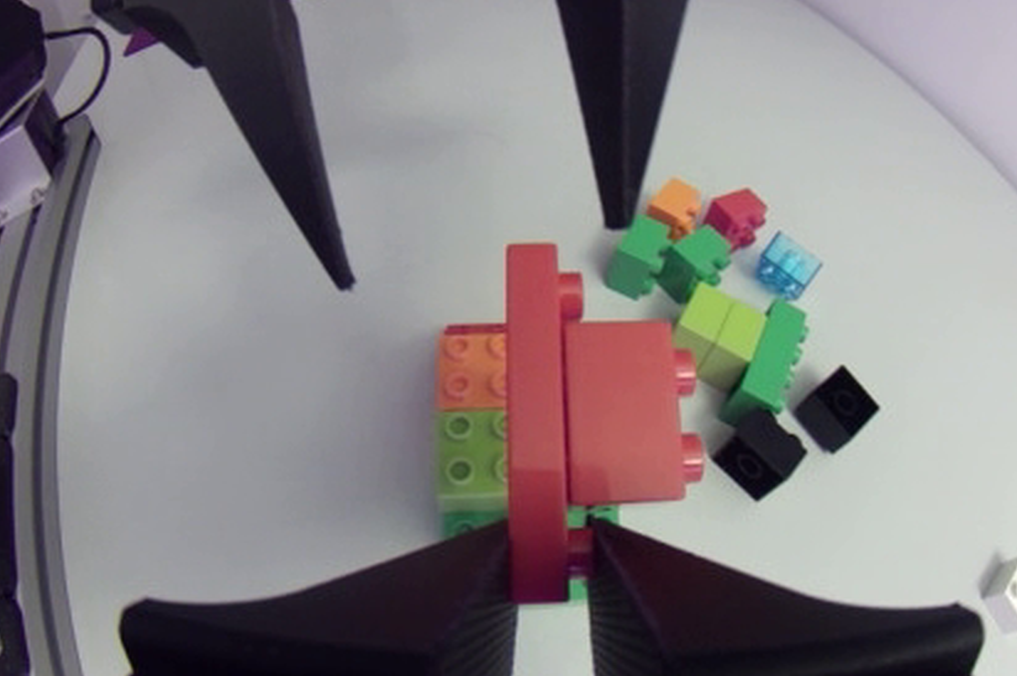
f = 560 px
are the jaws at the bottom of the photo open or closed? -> nearly closed, gripping a red brick
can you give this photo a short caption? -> robot gripper holding red bricks over a pale table
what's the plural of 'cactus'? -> cacti or cactuses
Let me know the length of the red brick located at (625, 413). (Unit: cm) -> 3.8 centimeters
Can the hand, opened 1 centimeter, get around the red brick located at (625, 413)? -> No
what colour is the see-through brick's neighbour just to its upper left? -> red
